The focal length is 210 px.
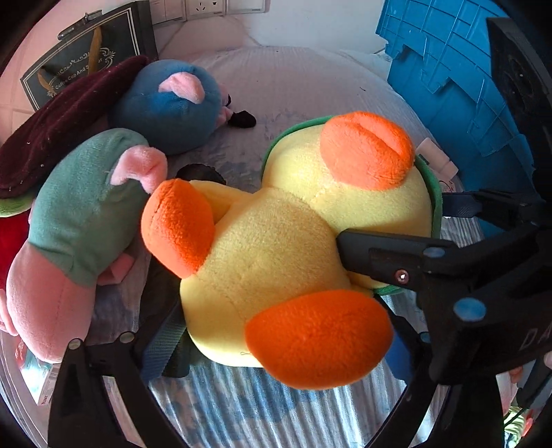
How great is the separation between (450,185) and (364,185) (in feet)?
0.666

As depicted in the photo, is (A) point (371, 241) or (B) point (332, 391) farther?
(B) point (332, 391)

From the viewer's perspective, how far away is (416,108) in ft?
0.852

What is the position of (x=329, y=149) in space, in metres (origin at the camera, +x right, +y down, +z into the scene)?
(0.026, -0.039, 0.092)

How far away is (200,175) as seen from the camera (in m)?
0.136

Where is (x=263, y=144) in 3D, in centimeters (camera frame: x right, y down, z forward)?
(-1.0, -8.3, 18.7)

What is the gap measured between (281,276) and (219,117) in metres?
0.164

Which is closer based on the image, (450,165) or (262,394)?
(262,394)

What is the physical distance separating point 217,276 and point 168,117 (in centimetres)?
11.4

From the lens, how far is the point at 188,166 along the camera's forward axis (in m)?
0.142

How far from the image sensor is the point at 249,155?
0.590 feet

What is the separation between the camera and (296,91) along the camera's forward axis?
0.782 ft

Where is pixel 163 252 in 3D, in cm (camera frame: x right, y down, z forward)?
(-4.6, 0.8, 7.9)

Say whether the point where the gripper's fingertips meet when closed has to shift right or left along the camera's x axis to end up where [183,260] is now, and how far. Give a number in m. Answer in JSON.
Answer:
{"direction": "left", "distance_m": 0.037}

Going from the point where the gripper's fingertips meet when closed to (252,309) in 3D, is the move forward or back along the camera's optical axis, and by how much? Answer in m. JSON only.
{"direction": "back", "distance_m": 0.052}

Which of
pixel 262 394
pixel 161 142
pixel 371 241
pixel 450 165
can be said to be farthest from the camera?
pixel 450 165

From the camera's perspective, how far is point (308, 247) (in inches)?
3.38

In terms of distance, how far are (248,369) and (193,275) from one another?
7.4 centimetres

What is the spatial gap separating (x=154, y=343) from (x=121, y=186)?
7.6 centimetres

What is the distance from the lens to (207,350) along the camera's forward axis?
0.282 feet

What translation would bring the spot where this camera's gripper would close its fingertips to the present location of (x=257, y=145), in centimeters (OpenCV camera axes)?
(-1.6, -11.6, 5.5)

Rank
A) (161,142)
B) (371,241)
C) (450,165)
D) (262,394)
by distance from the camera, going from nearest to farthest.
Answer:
(371,241) → (262,394) → (161,142) → (450,165)

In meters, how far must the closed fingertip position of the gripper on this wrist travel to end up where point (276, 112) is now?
0.189

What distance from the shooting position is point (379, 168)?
0.271ft

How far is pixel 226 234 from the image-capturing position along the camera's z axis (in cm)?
8.8

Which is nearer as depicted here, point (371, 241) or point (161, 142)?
point (371, 241)

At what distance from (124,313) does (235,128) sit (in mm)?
194
